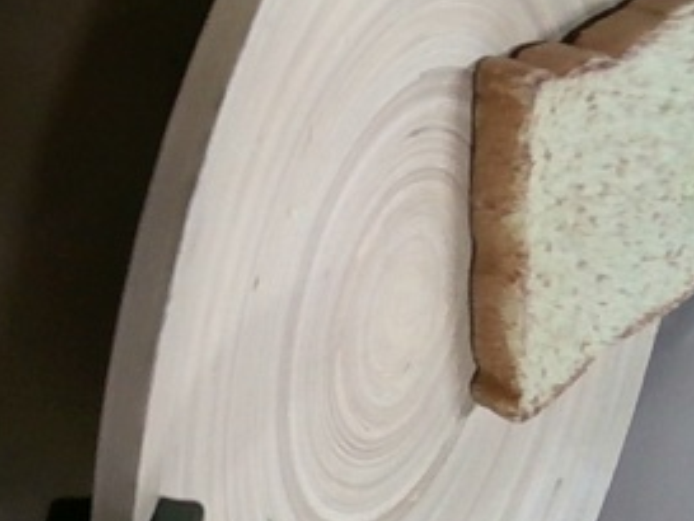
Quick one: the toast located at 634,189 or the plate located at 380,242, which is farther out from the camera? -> The toast
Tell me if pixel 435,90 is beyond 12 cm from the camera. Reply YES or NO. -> YES
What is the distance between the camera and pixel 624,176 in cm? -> 30 cm
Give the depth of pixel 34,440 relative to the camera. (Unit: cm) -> 18 cm
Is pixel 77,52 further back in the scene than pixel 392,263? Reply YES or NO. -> NO
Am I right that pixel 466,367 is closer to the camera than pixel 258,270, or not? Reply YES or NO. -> NO
